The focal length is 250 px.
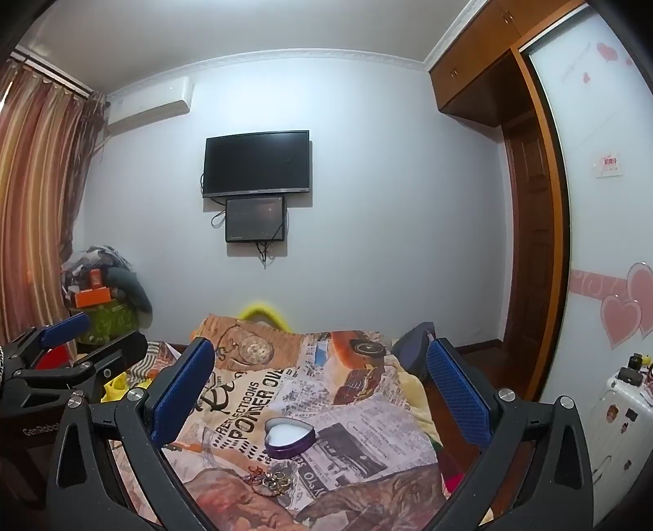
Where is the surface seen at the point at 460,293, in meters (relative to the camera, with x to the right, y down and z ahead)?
(1.129, 0.183, 1.782)

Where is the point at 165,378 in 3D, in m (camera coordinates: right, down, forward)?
(-0.058, 0.041, 0.076)

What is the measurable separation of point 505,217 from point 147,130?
3.14 m

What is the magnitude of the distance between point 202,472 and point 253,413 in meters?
0.21

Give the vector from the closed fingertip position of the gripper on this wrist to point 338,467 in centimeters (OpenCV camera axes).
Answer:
(3.2, 29.5, 20.0)

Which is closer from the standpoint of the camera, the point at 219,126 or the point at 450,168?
the point at 219,126

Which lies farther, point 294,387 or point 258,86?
point 258,86

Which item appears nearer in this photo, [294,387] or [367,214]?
[294,387]

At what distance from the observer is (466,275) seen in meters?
1.77

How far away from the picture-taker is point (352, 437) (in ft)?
1.36

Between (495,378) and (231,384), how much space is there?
183.0cm

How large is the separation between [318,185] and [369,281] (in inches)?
29.17

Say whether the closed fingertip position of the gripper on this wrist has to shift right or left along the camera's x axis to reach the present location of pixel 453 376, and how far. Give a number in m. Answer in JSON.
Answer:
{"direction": "right", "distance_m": 0.054}

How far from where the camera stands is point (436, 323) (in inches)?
70.65

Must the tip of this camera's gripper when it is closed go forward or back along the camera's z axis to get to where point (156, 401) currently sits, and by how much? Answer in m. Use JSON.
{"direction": "back", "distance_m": 0.065}

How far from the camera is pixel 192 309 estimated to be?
166.6 cm

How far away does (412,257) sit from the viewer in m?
1.72

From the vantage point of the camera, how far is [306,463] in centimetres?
34.2

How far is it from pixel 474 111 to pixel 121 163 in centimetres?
294.5

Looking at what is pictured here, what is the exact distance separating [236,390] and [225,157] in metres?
1.49

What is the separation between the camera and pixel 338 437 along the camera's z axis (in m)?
0.42

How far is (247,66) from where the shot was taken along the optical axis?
1486 millimetres

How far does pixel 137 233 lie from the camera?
1577mm

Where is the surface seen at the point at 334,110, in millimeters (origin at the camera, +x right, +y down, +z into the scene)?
(116, -1164, 1578)

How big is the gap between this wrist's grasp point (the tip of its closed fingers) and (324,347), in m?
0.90
